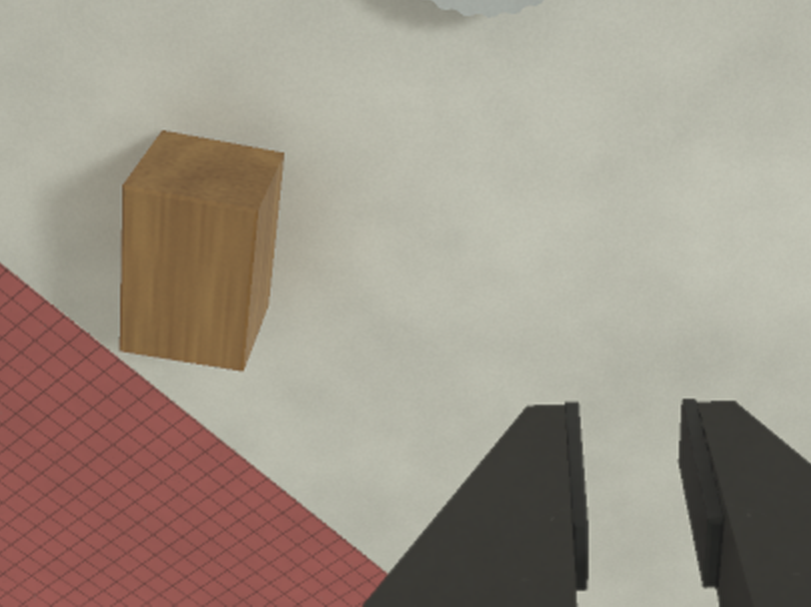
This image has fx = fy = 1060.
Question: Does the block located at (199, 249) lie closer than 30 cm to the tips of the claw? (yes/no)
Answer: Yes

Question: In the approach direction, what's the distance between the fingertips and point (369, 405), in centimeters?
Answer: 14.3 cm

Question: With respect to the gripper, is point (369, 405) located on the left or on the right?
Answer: Left

